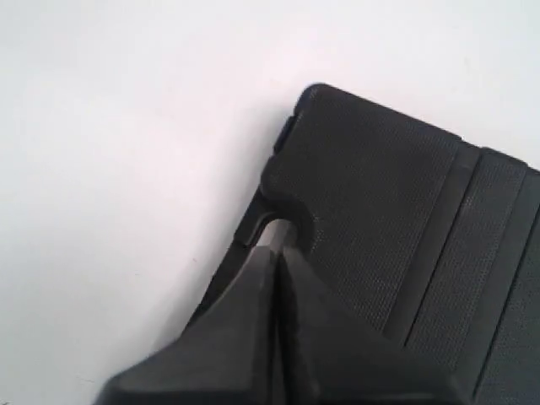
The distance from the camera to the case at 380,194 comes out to 23 cm.
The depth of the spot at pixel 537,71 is 30 cm.
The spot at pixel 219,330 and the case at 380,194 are 17 cm apart.
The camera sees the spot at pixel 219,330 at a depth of 7 cm.
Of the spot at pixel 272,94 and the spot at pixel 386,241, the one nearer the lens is the spot at pixel 386,241.
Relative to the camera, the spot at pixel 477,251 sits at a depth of 22 cm.
